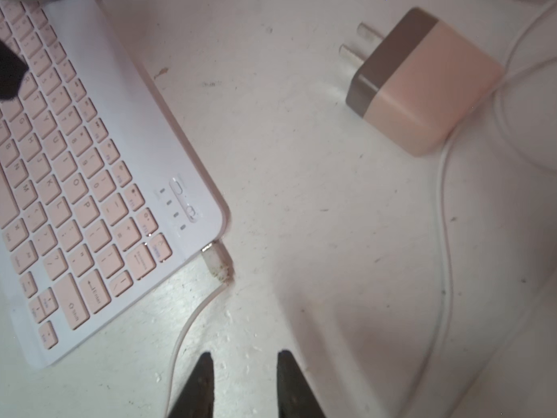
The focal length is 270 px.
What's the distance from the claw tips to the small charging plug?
From the end effector fingertips to the small charging plug it is 12.9 cm.
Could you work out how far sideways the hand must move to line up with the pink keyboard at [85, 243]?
Laterally, the pink keyboard lies away from the gripper tips by 10.3 cm left.
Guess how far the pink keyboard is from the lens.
The pink keyboard sits 16.8 cm from the camera.
